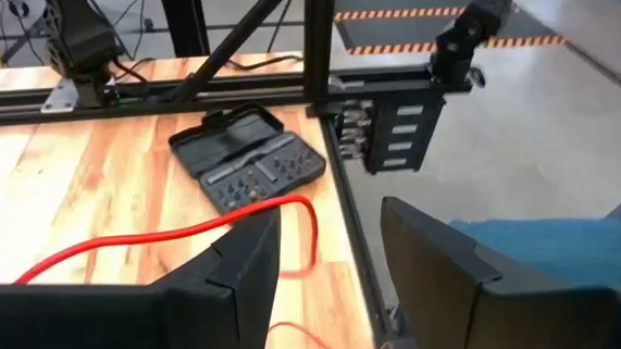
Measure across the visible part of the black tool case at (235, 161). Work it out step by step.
Actual size ≈ 14.7 cm
Edge pixels: (200, 183), (286, 131)
Size in the image = sqrt((286 - 200)^2 + (183 - 131)^2) = 100 px
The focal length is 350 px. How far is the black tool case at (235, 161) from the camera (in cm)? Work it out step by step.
Distance = focal length * actual size / size in the image = 350 * 14.7 / 100 = 51.5 cm
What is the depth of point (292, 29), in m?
2.453
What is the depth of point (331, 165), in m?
0.512
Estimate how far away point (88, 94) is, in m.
0.556
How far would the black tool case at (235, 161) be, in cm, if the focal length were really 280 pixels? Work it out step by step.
Distance = focal length * actual size / size in the image = 280 * 14.7 / 100 = 41.2 cm
